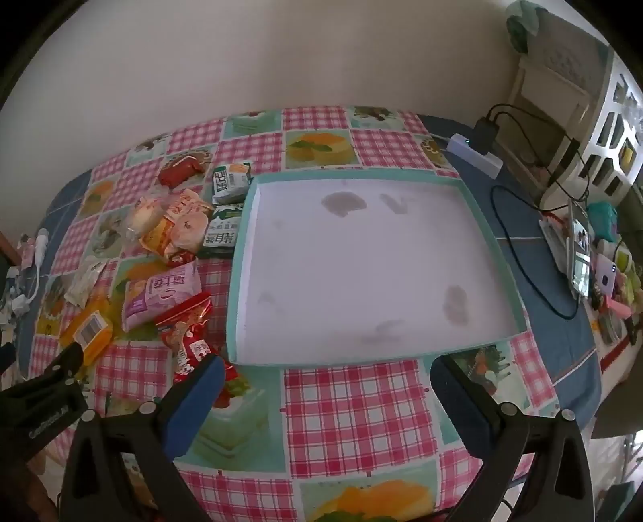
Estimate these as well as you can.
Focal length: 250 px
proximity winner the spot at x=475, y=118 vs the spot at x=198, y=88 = The spot at x=198, y=88.
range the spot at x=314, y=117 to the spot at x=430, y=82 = 30.2 cm.
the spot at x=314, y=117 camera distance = 40.6 cm.
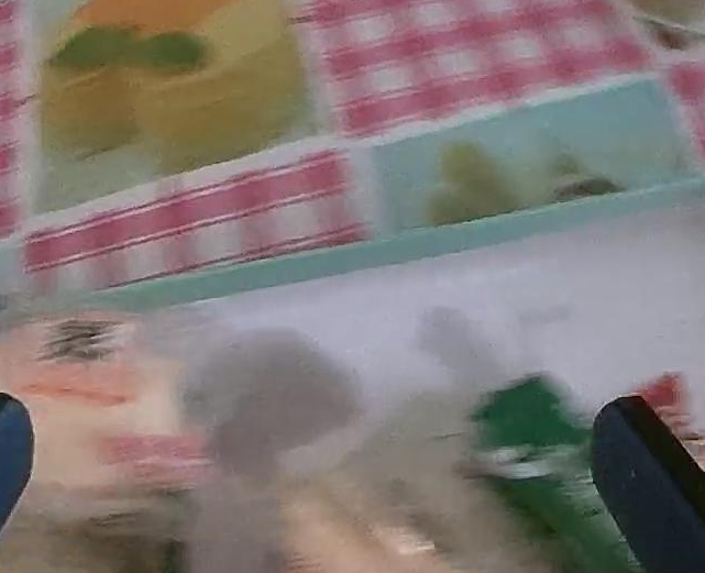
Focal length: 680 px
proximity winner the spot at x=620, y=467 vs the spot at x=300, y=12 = The spot at x=620, y=467.
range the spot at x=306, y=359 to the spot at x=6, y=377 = 8.9 cm.
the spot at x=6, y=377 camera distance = 14.8 cm.
